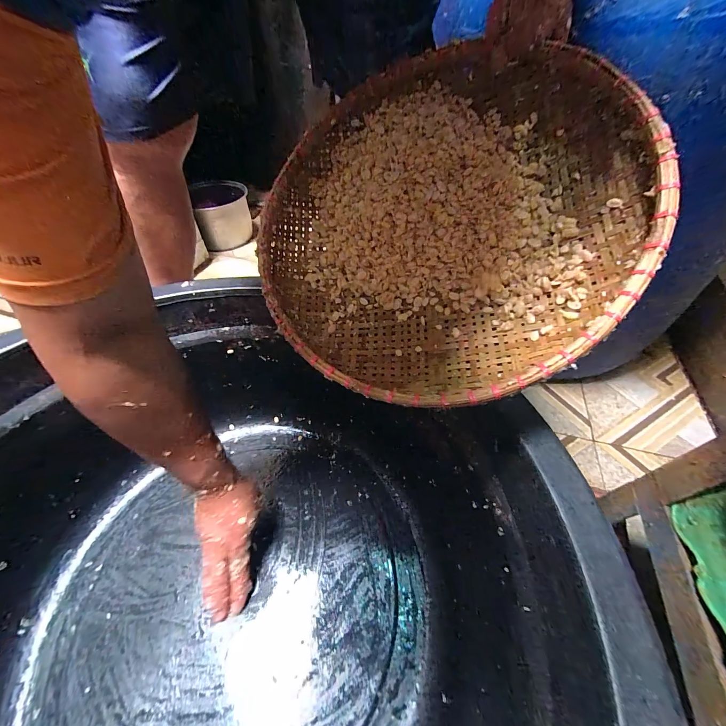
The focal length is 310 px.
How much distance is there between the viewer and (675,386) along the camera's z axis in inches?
25.88

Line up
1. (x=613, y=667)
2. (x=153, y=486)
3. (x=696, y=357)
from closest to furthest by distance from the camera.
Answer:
1. (x=613, y=667)
2. (x=153, y=486)
3. (x=696, y=357)

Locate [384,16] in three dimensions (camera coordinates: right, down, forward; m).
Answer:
(0.028, -0.461, 0.415)

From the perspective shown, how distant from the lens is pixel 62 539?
430 mm

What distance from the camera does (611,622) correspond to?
0.196 m

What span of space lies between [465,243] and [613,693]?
0.347 m

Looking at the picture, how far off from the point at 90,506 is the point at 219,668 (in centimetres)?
29.4

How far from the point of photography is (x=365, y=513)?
19.13 inches

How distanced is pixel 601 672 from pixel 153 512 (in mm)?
556

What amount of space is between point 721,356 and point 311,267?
0.812 metres

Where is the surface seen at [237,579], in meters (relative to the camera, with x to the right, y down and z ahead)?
(-0.161, 0.277, 0.398)

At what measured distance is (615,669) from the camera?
184 millimetres

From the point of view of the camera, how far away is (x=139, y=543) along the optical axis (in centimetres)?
45.4

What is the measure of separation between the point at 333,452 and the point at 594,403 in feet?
1.765

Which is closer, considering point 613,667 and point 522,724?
point 613,667

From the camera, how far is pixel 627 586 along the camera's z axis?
0.210 m

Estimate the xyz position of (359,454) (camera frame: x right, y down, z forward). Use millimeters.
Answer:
(-6, 158, 542)

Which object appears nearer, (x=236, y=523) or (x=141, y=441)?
(x=141, y=441)

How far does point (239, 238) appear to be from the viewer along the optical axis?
3.456 feet

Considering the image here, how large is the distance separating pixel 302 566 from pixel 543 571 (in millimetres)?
317

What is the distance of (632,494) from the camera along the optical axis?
0.370 metres

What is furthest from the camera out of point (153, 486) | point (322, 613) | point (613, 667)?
point (153, 486)

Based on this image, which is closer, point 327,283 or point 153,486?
point 327,283
